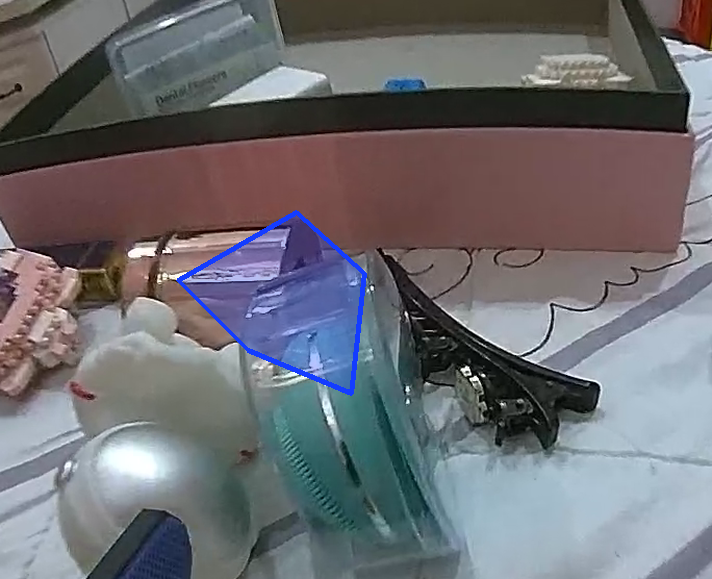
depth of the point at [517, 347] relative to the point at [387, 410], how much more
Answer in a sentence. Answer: From the camera, the point at [517, 347] is more distant than the point at [387, 410] by 57 mm.
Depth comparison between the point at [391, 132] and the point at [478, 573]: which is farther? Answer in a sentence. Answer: For the point at [391, 132] versus the point at [478, 573], the deeper object is the point at [391, 132].
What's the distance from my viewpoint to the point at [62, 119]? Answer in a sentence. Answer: The picture puts the point at [62, 119] at a depth of 295 mm.
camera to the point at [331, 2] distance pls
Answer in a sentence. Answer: The point at [331, 2] lies at roughly 397 mm from the camera.
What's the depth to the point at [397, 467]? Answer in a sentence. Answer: The picture puts the point at [397, 467] at a depth of 122 mm.
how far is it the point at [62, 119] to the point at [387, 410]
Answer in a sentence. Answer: In the real scene, the point at [62, 119] and the point at [387, 410] are separated by 257 mm, point to point.
